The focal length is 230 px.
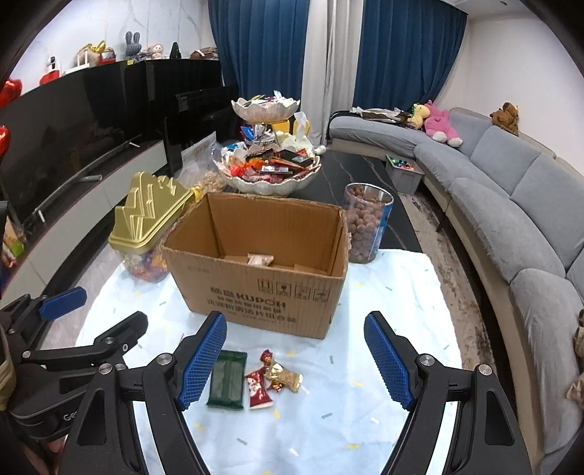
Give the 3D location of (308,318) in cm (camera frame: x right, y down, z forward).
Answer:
(1.8, 8.7, 28.5)

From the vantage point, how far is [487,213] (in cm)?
71.0

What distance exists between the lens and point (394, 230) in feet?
1.842

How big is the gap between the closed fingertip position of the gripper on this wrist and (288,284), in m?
0.114

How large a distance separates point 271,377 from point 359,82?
272.8 cm

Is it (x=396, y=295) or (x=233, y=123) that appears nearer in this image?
(x=396, y=295)

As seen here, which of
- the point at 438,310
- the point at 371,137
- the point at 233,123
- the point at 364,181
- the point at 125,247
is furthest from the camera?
the point at 233,123

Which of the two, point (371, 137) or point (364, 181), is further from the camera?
point (371, 137)

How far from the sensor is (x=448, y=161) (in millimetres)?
1151

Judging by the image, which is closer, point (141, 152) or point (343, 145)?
point (141, 152)

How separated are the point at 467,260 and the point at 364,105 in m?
2.004

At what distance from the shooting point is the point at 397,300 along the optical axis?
0.386 meters

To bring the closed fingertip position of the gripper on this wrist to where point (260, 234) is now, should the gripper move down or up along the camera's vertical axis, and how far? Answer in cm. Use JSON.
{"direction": "up", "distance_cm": 6.7}

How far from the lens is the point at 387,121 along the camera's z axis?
169.9cm

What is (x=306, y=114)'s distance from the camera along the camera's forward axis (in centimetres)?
217.7

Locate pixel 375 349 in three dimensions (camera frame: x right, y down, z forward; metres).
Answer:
(0.041, 0.050, 0.103)

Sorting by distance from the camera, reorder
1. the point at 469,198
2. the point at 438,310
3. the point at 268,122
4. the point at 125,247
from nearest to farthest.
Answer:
the point at 125,247 → the point at 438,310 → the point at 268,122 → the point at 469,198

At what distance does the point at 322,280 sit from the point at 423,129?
2.512 metres

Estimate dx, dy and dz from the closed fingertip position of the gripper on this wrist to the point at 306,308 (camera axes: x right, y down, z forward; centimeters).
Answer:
(1.3, 3.3, 14.0)

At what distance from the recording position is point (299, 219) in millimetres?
356

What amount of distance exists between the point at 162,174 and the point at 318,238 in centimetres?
164.2

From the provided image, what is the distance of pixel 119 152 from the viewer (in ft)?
3.894

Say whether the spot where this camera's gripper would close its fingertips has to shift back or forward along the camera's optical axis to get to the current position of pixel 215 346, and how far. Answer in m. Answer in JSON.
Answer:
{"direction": "back", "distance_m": 0.028}

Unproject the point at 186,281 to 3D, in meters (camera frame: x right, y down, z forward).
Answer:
(-0.150, 0.041, 0.282)

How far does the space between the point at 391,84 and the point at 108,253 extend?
119.20 inches

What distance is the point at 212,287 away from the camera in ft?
0.912

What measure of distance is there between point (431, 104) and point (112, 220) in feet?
10.317
